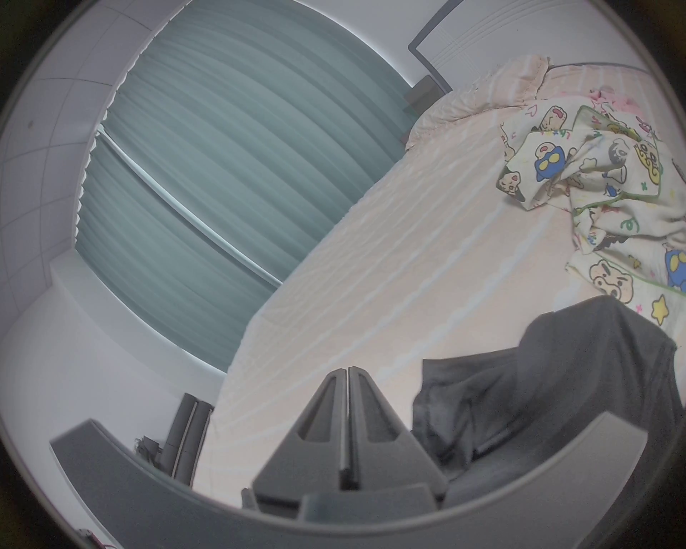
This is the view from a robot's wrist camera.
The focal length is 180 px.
The depth of point (245, 315) is 5.2ft.
Comparing how far point (494, 322) and point (198, 245) are from the camera, the nearer is point (494, 322).
Comparing point (241, 335) and point (378, 295), the smaller distance from the camera belongs to point (378, 295).
Taking depth into account, point (177, 244) and point (378, 295) are 5.6ft apart.
